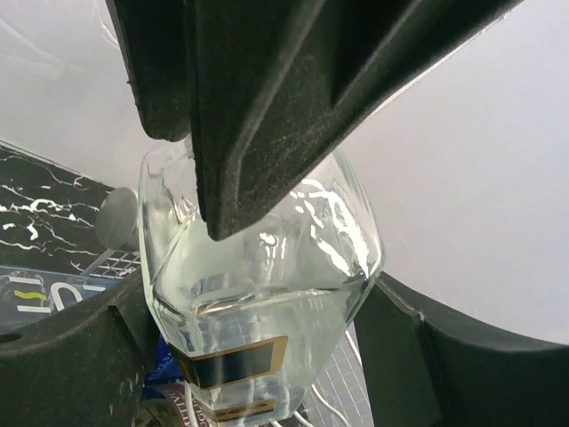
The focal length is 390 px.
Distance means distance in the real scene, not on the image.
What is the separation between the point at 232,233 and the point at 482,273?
46.5cm

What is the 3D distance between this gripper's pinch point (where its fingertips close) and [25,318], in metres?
0.15

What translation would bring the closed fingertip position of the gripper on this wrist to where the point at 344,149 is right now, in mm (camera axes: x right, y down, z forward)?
(103, -120, 464)

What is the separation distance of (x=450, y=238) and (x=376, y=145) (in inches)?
6.90

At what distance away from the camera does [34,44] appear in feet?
1.16

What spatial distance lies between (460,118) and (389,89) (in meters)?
0.51

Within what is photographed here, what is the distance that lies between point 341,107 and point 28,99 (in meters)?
0.44

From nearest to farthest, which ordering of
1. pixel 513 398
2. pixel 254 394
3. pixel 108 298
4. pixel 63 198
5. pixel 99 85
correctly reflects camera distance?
pixel 513 398
pixel 108 298
pixel 254 394
pixel 63 198
pixel 99 85

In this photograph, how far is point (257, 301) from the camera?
0.293 ft

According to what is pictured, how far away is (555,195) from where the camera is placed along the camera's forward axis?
1.459 feet

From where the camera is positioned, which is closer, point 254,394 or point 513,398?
point 513,398

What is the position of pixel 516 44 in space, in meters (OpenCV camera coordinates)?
(0.283, -0.205, 0.482)

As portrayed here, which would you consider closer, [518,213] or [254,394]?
[254,394]

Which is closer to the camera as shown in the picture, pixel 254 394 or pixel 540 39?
pixel 254 394

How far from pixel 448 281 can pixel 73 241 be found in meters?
0.43

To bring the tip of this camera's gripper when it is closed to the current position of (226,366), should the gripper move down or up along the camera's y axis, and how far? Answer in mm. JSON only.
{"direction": "down", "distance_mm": 21}

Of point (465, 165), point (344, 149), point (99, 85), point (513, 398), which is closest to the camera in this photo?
point (513, 398)

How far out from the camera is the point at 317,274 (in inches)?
3.67

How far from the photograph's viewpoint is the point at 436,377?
77 millimetres

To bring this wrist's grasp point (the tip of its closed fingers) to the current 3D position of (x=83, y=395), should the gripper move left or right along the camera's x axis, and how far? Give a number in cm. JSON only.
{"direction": "left", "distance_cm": 3.1}

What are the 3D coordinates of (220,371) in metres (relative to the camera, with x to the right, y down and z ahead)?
(-0.018, 0.043, 0.104)

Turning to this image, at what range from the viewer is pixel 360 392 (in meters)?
0.50

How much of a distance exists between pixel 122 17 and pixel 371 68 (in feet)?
0.15

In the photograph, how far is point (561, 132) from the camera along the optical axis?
448mm

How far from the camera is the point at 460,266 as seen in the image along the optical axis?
48.5cm

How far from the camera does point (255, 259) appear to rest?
0.294ft

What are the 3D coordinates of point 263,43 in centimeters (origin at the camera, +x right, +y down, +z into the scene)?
(-0.2, -1.9, 4.3)
